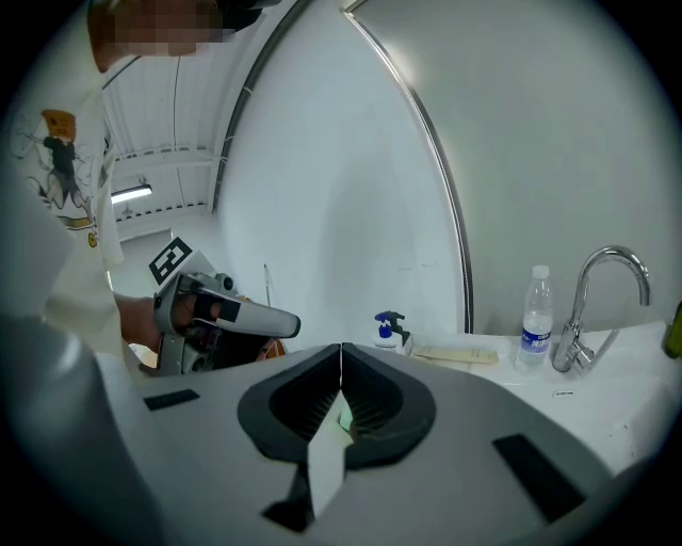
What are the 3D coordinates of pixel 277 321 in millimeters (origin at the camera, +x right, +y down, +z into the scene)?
(-56, 45, 133)

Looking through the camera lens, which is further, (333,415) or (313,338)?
(313,338)

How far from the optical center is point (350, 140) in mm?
443

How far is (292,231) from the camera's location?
32.04 inches

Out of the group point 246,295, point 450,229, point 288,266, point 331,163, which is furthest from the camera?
point 246,295

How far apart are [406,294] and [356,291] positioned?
0.197 m

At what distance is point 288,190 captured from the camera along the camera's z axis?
29.84 inches

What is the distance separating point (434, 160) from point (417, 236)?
0.200m

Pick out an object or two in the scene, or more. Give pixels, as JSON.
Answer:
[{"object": "water bottle", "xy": [536, 320]}, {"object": "faucet", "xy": [569, 346]}]

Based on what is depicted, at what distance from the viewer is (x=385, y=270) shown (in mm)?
485

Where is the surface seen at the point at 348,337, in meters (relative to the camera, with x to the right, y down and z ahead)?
(0.036, 0.305, 0.700)

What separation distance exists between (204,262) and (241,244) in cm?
186.8

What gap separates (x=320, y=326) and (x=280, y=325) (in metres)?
0.769

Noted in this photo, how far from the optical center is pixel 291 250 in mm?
866

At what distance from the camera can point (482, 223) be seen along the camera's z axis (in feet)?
1.244

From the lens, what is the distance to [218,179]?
6.622 ft

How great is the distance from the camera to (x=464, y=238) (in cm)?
42.7

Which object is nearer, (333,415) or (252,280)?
(333,415)
